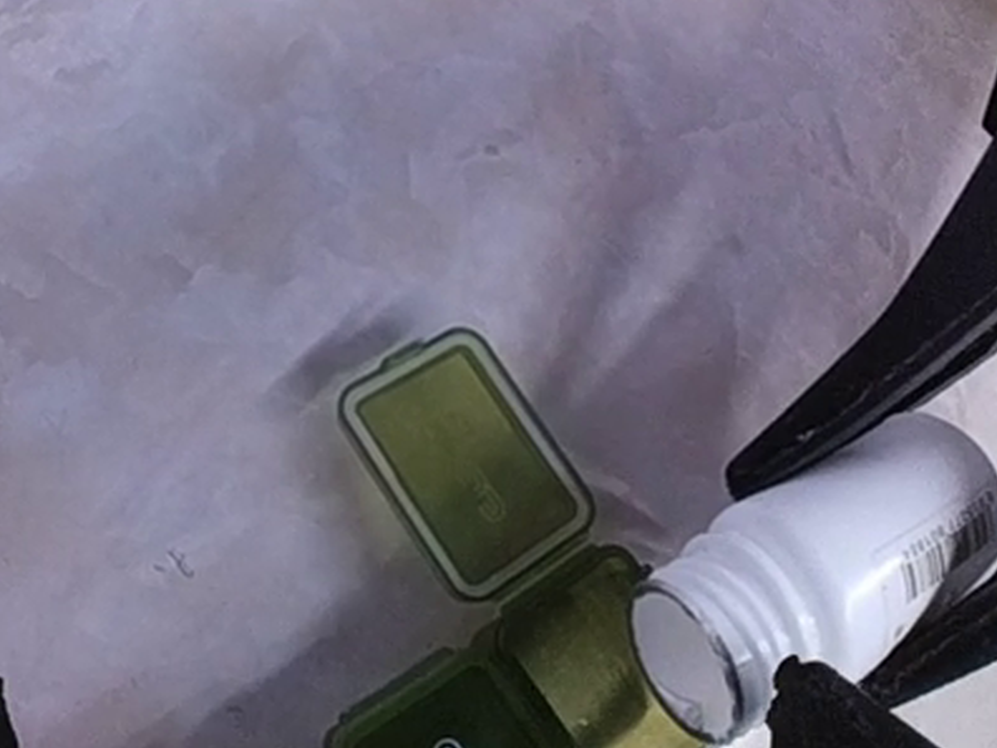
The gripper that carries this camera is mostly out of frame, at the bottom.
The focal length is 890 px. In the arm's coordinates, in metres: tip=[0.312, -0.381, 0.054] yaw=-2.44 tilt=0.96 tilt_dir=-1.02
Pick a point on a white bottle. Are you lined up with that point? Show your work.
White bottle: at (824, 567)
Where the gripper would land if lowered straight down: (361, 732)
Error right in the picture ~ 0.053 m
Error up in the picture ~ 0.015 m
Picture right, in the arm's axes = (cos(yaw), sin(yaw)) = (cos(-2.44), sin(-2.44)) = (-0.764, -0.645)
Picture up, in the arm's axes = (-sin(yaw), cos(yaw)) = (0.645, -0.764)
Move = error right * picture right + error up * picture up = 0.053 * (-0.764, -0.645) + 0.015 * (0.645, -0.764) = (-0.031, -0.046) m
Goal = tip + move = (0.312, -0.381) + (-0.031, -0.046) = (0.281, -0.427) m
Length of the move = sqrt((-0.031)**2 + (-0.046)**2) = 0.055 m
Lined up (within 0.02 m)? 0.055 >= 0.02, so no
